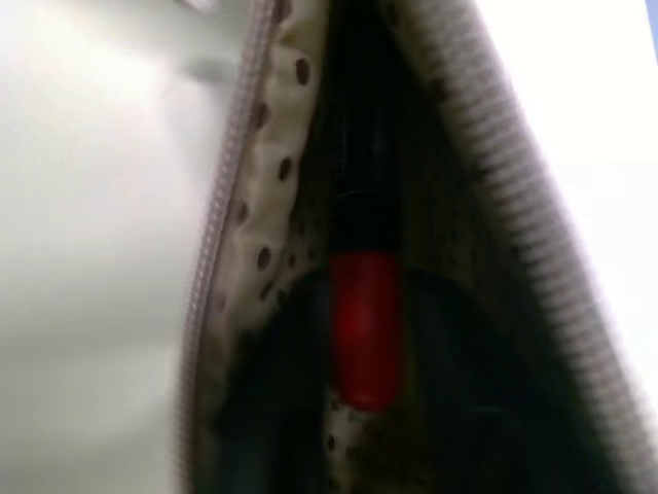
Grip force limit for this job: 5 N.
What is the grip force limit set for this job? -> The grip force limit is 5 N.
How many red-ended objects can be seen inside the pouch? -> There is one.
How much distance lies between the surface at (92,22) and the red marker seen at (361,341), point to point? Roughly is fine. -> 13 cm
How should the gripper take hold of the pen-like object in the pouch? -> Close gently around its exposed end and pull it out along its length so it doesn't snag on the zipper.
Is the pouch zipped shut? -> No, the pouch is open.
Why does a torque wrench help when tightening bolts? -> It lets you tighten a bolt to a set torque, so it is neither too loose nor too tight.
i need the depth for the surface at (92,22)
Roughly is fine. -> 12 cm
